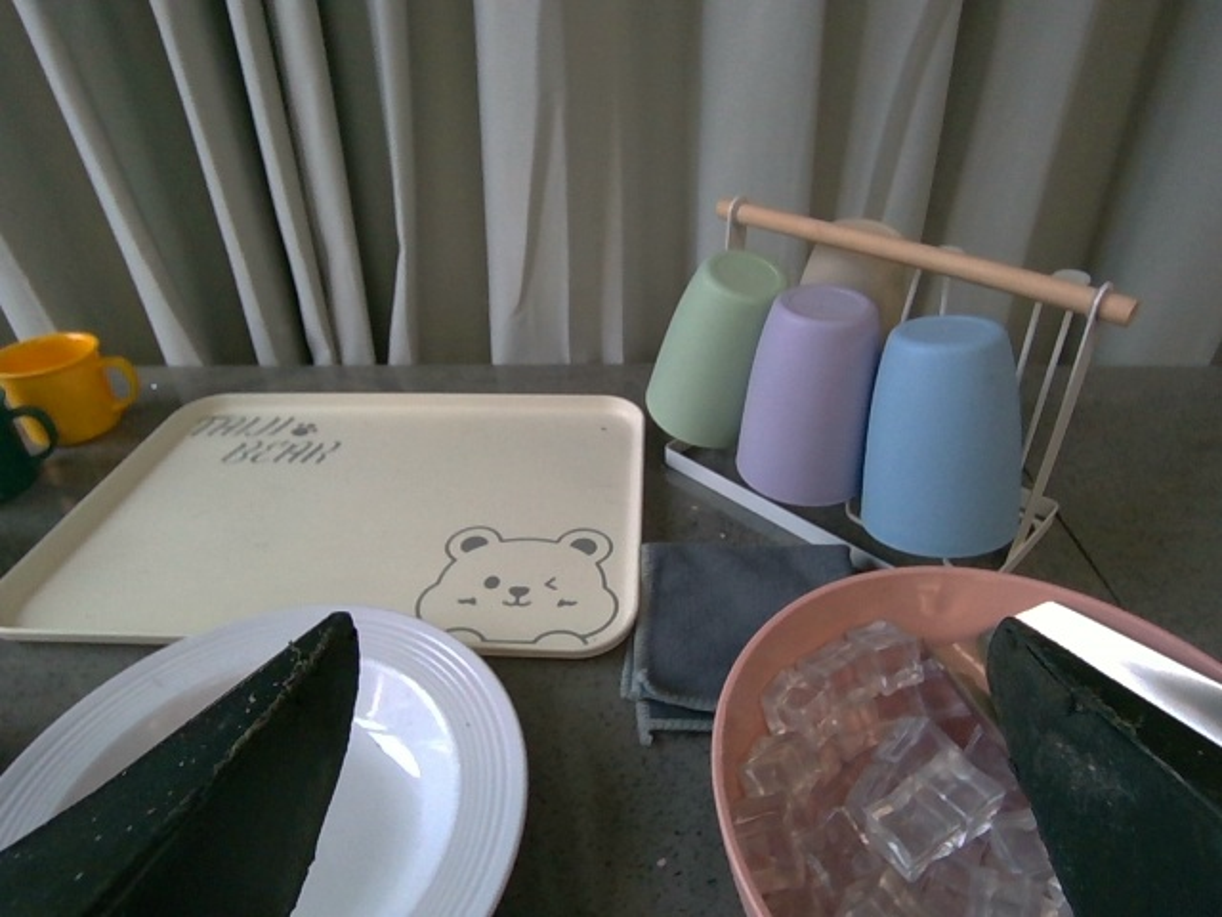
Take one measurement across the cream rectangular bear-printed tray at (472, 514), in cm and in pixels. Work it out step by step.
True span ≈ 38.0 cm
Edge pixels: (69, 511), (638, 527)
Apparent span = √((638 - 69)² + (527 - 511)²) = 569 px
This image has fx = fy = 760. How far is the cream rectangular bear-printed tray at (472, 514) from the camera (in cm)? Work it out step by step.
Depth = focal length · true span / apparent span = 760 · 38.0 / 569 = 50.8 cm
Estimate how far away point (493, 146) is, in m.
0.567
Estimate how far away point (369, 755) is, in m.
0.344
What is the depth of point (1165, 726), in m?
0.077
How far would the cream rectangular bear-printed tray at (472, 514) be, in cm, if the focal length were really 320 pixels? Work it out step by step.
Depth = focal length · true span / apparent span = 320 · 38.0 / 569 = 21.4 cm
